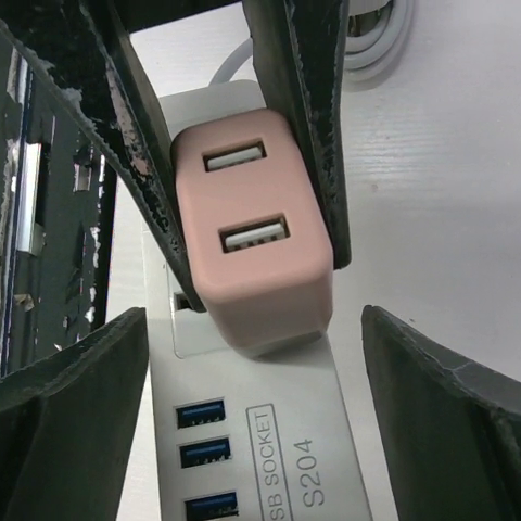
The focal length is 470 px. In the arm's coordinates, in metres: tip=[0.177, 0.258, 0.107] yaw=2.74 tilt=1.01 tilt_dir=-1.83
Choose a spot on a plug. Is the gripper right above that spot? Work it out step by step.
Plug: pixel (255, 240)
Going straight down, the gripper lands at: (300, 314)
Offset right in the picture ~ 0.016 m (as if seen from straight overhead; perspective puts the point's pixel left of the landing spot)
Offset up in the picture ~ 0.013 m
Picture right, in the arm's axes = (cos(yaw), sin(yaw)) = (cos(2.74), sin(2.74)) = (-0.920, 0.391)
Picture up, in the arm's axes = (-sin(yaw), cos(yaw)) = (-0.391, -0.920)
Move = offset right * picture right + offset up * picture up = 0.016 * (-0.920, 0.391) + 0.013 * (-0.391, -0.920) = (-0.020, -0.006) m
New position = tip + move = (0.177, 0.258) + (-0.020, -0.006) = (0.157, 0.252) m
Distance to move = sqrt((-0.020)**2 + (-0.006)**2) = 0.021 m
Lined up (within 0.02 m)? 0.021 >= 0.02, so no
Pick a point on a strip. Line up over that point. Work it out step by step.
Strip: pixel (280, 435)
Going straight down, the gripper lands at: (300, 314)
Offset right in the picture ~ 0.015 m (as if seen from straight overhead; perspective puts the point's pixel left of the landing spot)
Offset up in the picture ~ -0.030 m
Picture right, in the arm's axes = (cos(yaw), sin(yaw)) = (cos(2.74), sin(2.74)) = (-0.920, 0.391)
Picture up, in the arm's axes = (-sin(yaw), cos(yaw)) = (-0.391, -0.920)
Move = offset right * picture right + offset up * picture up = 0.015 * (-0.920, 0.391) + (-0.030) * (-0.391, -0.920) = (-0.002, 0.033) m
New position = tip + move = (0.177, 0.258) + (-0.002, 0.033) = (0.175, 0.291) m
Distance to move = sqrt((-0.002)**2 + 0.033**2) = 0.033 m
Lined up to begin with (within 0.02 m)? 0.033 >= 0.02, so no
